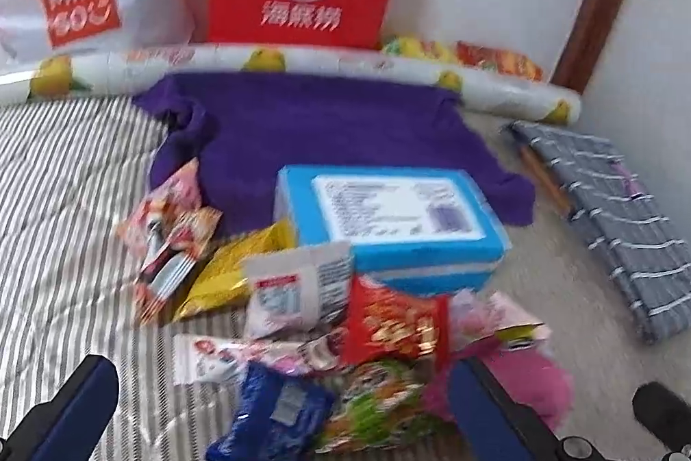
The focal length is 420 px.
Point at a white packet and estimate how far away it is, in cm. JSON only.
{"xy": [300, 287], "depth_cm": 22.8}
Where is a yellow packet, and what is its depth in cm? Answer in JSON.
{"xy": [220, 284], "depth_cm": 24.7}
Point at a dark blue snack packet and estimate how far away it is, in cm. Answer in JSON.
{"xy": [281, 411], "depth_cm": 21.2}
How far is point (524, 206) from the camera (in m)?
0.379
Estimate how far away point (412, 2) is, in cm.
57.5
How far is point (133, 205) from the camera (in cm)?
33.5
